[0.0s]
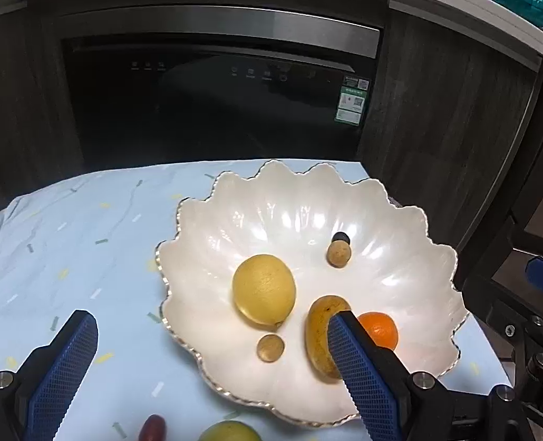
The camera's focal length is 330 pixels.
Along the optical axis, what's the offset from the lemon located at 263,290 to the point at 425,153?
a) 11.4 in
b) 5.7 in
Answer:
a
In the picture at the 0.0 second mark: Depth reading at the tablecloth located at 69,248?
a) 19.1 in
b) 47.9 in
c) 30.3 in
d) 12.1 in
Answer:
d
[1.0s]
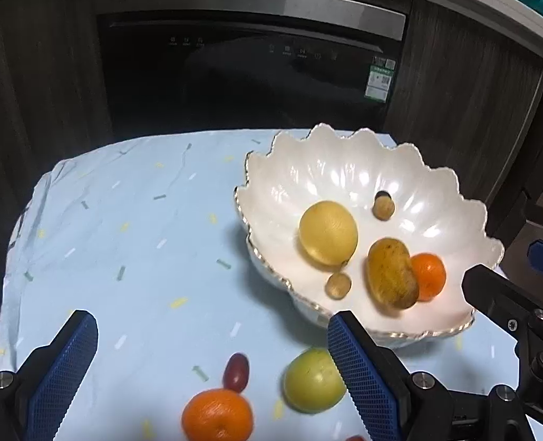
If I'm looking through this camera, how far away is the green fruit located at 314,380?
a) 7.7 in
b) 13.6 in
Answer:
a
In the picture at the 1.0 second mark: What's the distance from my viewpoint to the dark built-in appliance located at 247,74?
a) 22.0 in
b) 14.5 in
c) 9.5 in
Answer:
a
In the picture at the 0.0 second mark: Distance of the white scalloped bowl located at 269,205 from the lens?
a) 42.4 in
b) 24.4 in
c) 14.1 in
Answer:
c
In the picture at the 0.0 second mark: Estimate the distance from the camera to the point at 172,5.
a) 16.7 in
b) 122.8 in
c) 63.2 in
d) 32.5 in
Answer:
a
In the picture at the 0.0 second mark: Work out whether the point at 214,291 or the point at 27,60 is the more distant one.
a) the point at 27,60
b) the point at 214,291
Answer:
a
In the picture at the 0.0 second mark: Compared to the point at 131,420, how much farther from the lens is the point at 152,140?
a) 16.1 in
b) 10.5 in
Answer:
a
